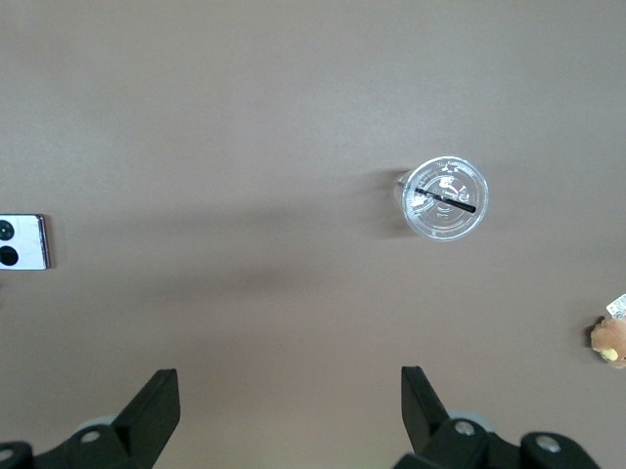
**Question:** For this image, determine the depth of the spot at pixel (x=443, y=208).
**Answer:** Roughly 18.1 inches from the viewpoint.

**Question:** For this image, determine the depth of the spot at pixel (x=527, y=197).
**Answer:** Roughly 22.2 inches from the viewpoint.

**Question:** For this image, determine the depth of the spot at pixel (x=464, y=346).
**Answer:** Roughly 24.1 inches from the viewpoint.

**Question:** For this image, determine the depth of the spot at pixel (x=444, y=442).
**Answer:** Roughly 3.9 inches from the viewpoint.

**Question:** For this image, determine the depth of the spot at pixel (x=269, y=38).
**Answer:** Roughly 20.8 inches from the viewpoint.

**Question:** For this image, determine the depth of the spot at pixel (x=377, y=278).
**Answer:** Roughly 23.3 inches from the viewpoint.

